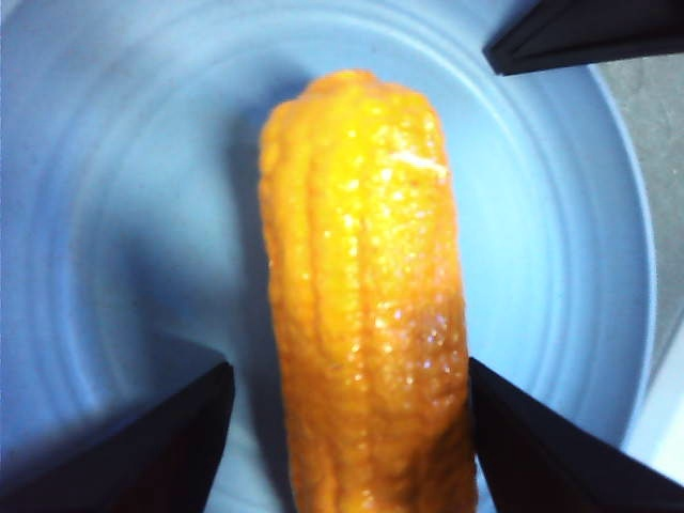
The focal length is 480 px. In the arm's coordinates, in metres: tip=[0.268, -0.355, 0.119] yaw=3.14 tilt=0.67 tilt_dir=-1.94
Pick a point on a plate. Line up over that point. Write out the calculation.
Plate: pixel (136, 104)
Going straight down, the gripper lands at: (353, 373)
Offset right in the image ≈ -0.056 m
Offset up in the image ≈ 0.063 m
Image right, in the arm's axes = (cos(yaw), sin(yaw)) = (cos(3.14), sin(3.14)) = (-1.000, 0.002)
Image up, in the arm's axes = (-sin(yaw), cos(yaw)) = (-0.002, -1.000)
Move = offset right · image right + offset up · image up = -0.056 · (-1.000, 0.002) + 0.063 · (-0.002, -1.000) = (0.056, -0.063) m
Target = tip + move = (0.268, -0.355) + (0.056, -0.063) = (0.324, -0.418) m
Distance to move = √(0.056² + (-0.063)²) = 0.084 m
Lined up to begin with (within 0.02 m)? 0.084 ≥ 0.02, so no
